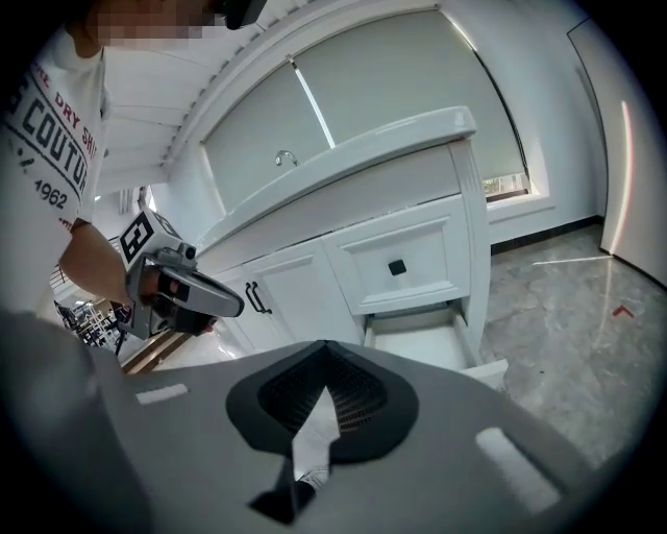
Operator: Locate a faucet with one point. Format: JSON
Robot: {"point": [289, 154]}
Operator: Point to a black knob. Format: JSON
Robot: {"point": [397, 266]}
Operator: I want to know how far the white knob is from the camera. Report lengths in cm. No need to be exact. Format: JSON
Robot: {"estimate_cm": null}
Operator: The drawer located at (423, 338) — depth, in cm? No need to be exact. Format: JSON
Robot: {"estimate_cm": 40}
